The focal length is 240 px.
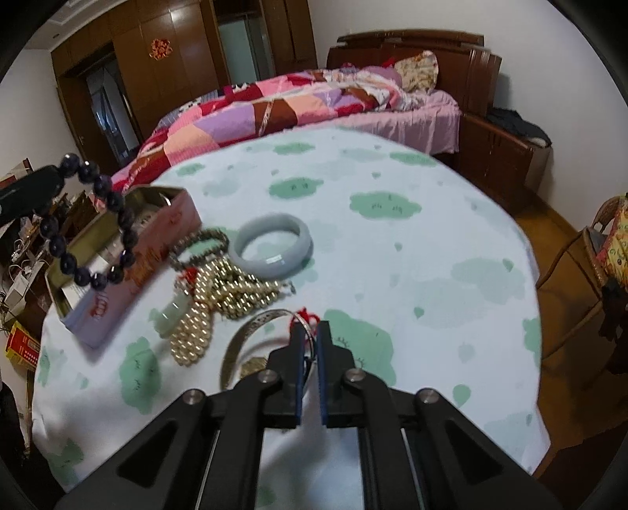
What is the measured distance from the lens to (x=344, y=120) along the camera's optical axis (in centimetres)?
92.7

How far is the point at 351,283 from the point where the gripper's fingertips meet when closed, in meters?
0.060

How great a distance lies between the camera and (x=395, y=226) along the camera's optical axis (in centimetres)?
20.3

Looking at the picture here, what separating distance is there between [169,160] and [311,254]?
0.878 meters

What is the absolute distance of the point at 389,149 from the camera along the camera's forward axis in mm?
303

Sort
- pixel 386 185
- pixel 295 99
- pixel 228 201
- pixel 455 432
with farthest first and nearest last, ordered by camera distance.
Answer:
pixel 295 99, pixel 228 201, pixel 386 185, pixel 455 432

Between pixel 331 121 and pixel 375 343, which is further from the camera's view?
pixel 331 121

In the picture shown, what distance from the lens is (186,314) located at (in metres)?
0.173

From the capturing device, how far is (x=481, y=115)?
0.939 metres

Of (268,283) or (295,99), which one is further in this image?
(295,99)

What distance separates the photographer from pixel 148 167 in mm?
746

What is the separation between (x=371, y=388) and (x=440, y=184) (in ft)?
0.802

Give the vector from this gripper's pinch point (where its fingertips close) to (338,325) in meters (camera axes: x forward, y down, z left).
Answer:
(0.023, 0.001, -0.019)

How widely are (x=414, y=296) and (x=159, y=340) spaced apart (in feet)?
0.647

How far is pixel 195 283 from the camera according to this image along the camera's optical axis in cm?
18.4

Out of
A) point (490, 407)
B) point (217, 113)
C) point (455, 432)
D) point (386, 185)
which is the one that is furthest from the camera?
point (217, 113)

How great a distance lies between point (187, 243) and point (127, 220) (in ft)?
0.388

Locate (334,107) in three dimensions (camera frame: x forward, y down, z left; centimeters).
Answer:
(94.1, -75.5, -13.4)

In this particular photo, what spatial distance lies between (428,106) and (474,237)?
1371mm

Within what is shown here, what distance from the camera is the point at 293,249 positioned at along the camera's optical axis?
189mm

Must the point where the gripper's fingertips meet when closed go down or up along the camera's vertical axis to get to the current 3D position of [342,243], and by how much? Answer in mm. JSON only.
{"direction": "up", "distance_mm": 57}

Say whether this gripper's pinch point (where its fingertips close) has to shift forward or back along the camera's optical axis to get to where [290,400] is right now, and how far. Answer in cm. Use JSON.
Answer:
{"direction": "back", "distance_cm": 5.8}

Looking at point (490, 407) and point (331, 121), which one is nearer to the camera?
point (490, 407)

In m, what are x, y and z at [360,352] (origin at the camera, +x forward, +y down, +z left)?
(0.136, 0.051, -0.032)

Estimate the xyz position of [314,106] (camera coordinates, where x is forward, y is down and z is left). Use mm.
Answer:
(911, -728, -35)

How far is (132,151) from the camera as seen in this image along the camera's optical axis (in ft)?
10.859

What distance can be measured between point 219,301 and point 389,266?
0.430ft
